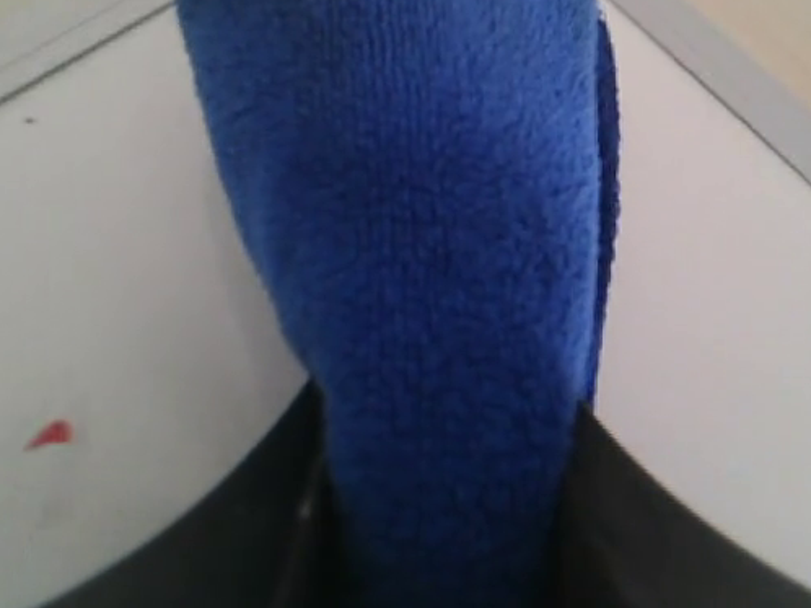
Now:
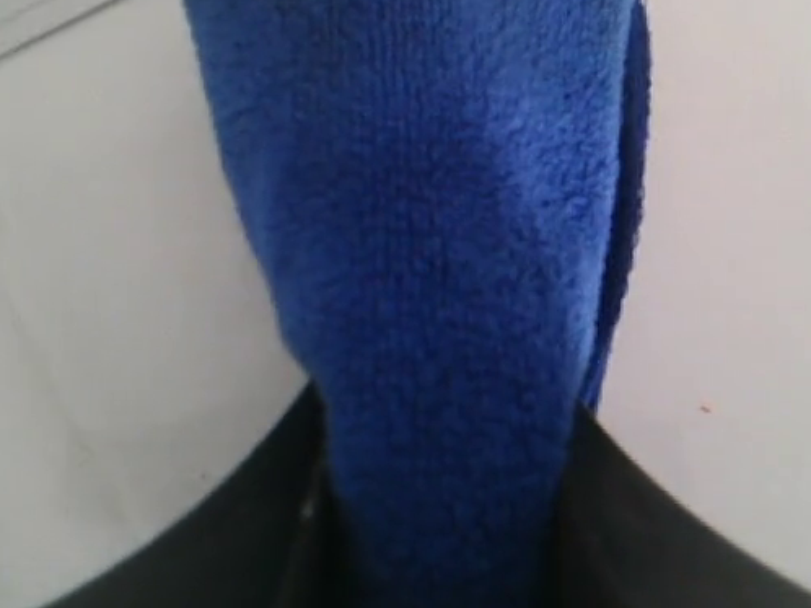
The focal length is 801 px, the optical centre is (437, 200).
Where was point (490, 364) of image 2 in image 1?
moved
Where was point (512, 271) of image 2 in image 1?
moved
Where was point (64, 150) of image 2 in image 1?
out of view
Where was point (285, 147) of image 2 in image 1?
moved
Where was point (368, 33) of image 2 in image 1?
moved
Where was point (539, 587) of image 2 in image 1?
on the gripper
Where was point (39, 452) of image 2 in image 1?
out of view
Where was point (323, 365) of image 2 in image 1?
on the gripper
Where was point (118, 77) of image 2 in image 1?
out of view
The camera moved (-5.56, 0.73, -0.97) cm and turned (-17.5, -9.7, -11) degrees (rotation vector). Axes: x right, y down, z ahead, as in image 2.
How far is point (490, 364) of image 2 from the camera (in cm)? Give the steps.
In image 1: it moved, so can't triangulate
Depth: about 8.7 cm
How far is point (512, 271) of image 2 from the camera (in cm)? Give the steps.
In image 1: it moved, so can't triangulate
Depth: about 9.0 cm
